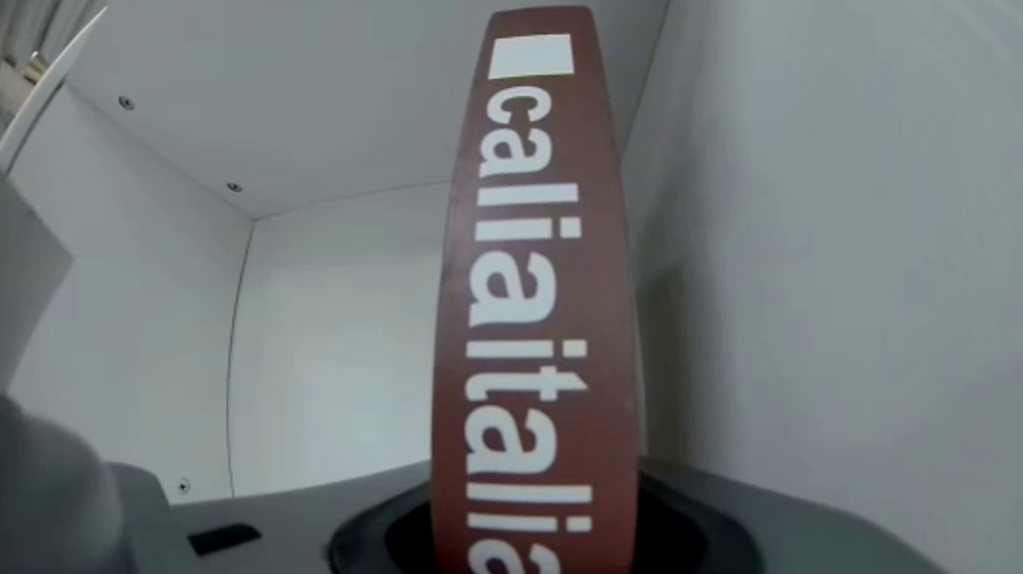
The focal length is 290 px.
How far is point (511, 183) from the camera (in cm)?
7.1
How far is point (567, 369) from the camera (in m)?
0.06
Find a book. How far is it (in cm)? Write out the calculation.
Pixel: (534, 331)
Edge pixels: (438, 315), (633, 319)
Size in pixels = √((633 − 438)² + (319 − 315)²) = 195 px
Real size ≈ 4.4 cm
Depth = focal length × real size / size in pixels = 290 × 4.4 / 195 = 6.5 cm
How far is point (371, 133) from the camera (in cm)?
17.1
